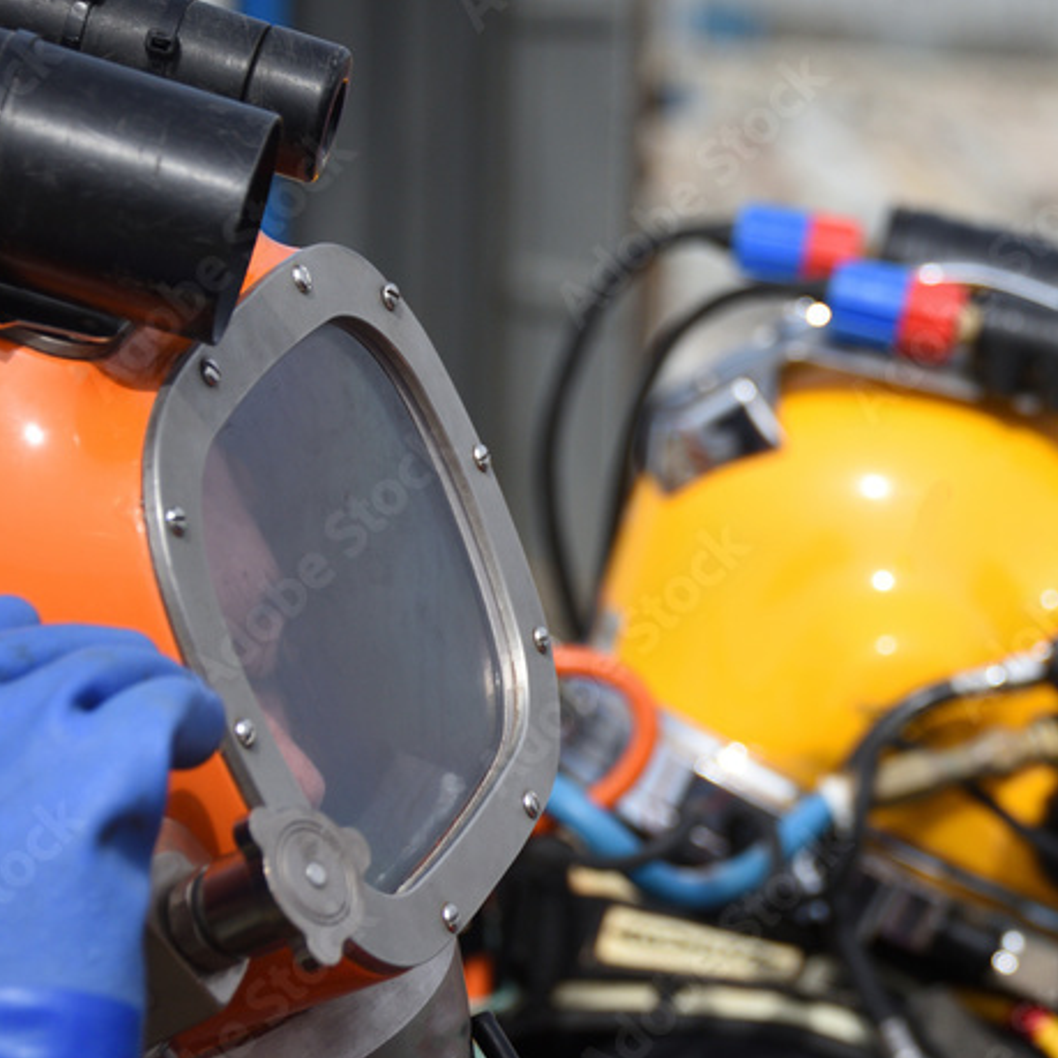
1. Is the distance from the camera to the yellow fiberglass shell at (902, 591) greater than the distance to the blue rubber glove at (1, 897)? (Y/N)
Y.
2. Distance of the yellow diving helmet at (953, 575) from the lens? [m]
Close to 1.26 m.
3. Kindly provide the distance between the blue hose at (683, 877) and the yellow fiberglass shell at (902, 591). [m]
Looks like 0.18 m.
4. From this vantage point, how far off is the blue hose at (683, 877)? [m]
Its depth is about 1.18 m.
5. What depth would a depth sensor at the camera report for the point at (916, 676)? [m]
It's about 1.24 m away.
